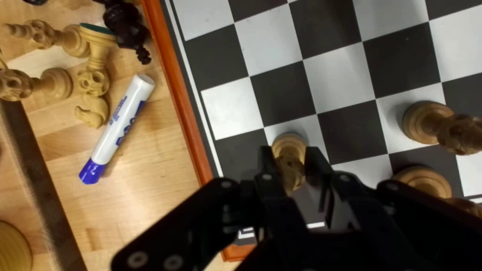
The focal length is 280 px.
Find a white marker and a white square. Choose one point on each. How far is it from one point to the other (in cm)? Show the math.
White marker: at (120, 120), depth ≈ 24.4 cm
White square: at (394, 139), depth ≈ 19.9 cm
Difference across the image ≈ 21.7 cm
Depth difference = 24.4 − 19.9 = 4.5 cm
Total distance = √(difference across the image² + depth difference²) = √(21.7² + 4.5²) = 22.2 cm
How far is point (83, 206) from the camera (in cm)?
29.2
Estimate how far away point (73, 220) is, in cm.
29.8
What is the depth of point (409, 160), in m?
0.20
